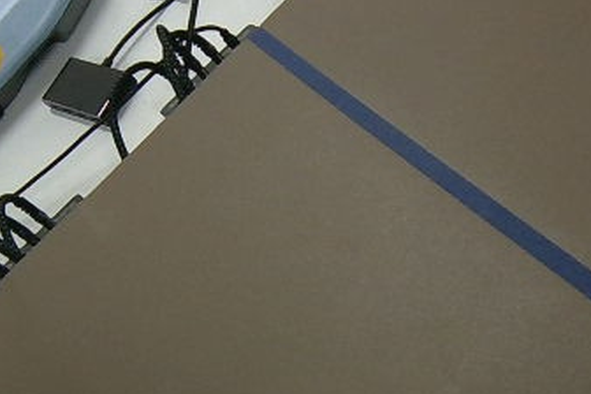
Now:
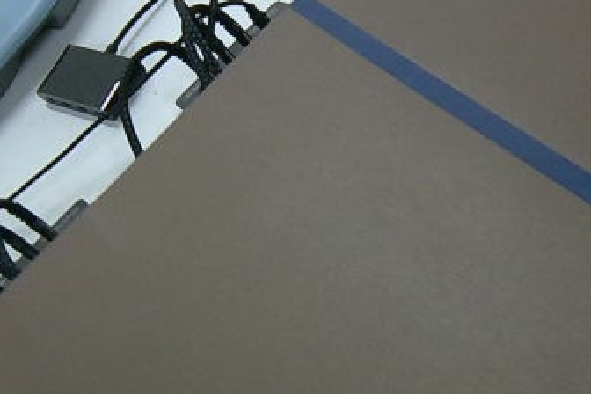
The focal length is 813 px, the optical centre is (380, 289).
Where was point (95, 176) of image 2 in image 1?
[90, 175]
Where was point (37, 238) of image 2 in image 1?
[39, 228]
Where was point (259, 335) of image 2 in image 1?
[213, 310]
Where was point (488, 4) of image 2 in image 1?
[408, 43]
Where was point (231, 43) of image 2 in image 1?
[206, 62]
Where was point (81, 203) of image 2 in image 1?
[78, 198]
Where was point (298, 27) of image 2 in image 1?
[254, 56]
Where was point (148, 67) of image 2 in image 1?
[138, 80]
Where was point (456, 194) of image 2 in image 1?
[372, 200]
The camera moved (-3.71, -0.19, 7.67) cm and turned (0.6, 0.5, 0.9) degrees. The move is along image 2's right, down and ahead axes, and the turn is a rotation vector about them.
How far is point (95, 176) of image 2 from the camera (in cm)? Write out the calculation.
In image 1: (90, 175)
Lens distortion: small
Without the rotation = (90, 175) rotated by (-0.6, -0.5, -0.9) degrees = (81, 188)
Parallax in x = 81 - 95 = -14 px
Pixels from centre = 81 - 380 = -299 px
Depth = (focal length × move right - pixels from centre × move ahead) / parallax = (813 × (-3.71) - (-299) × 7.67) / (-14) = (-3016.23 - (-2293.33)) / (-14) = -722.9 / (-14) = 51.6 cm
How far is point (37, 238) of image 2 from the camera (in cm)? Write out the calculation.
In image 1: (39, 228)
Lens distortion: small
Without the rotation = (39, 228) rotated by (-0.6, -0.5, -0.9) degrees = (30, 242)
Parallax in x = 30 - 37 = -7 px, too small to triangulate
Depth by eye ≈ 51.1 cm
